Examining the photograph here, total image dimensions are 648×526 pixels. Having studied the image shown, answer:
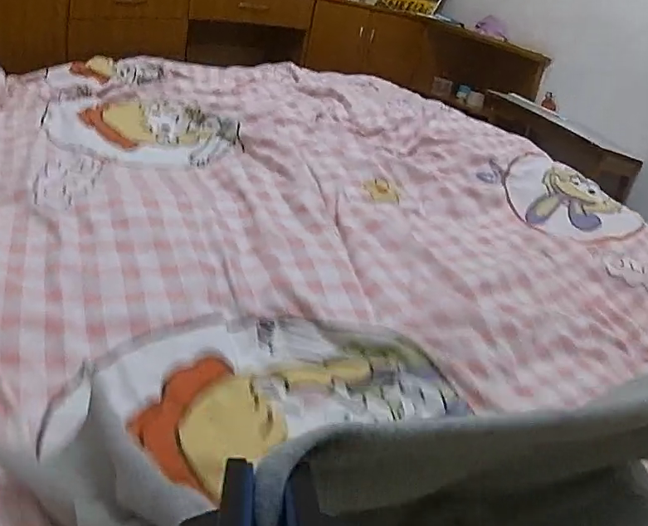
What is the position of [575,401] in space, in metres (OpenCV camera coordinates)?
(0.248, 0.124, 0.438)

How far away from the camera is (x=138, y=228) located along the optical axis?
0.492m

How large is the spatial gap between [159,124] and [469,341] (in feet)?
1.807

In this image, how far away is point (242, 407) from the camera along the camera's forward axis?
345mm

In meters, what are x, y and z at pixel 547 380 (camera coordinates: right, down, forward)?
(0.224, 0.108, 0.461)

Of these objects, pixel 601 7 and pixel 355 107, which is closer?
pixel 355 107

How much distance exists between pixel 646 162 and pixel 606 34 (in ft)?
1.956

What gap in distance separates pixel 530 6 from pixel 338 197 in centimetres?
219.6

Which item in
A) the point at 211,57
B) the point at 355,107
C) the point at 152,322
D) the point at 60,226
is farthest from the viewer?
the point at 211,57

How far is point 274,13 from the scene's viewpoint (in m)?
2.243

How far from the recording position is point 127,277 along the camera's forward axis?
0.439m

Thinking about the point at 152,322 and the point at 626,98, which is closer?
the point at 152,322

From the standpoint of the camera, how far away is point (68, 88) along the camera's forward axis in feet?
3.056

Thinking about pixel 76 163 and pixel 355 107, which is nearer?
pixel 76 163

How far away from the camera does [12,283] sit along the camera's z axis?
1.252 feet

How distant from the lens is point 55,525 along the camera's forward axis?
0.225 meters

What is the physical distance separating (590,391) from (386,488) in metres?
0.422

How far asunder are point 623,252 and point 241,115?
0.643 meters

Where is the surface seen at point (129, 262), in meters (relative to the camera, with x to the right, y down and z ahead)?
(-0.182, -0.004, 0.454)

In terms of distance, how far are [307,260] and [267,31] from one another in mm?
2140

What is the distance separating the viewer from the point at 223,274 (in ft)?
1.570

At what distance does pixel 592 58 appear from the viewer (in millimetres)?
1941

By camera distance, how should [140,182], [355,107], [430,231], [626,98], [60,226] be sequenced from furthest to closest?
[626,98], [355,107], [430,231], [140,182], [60,226]
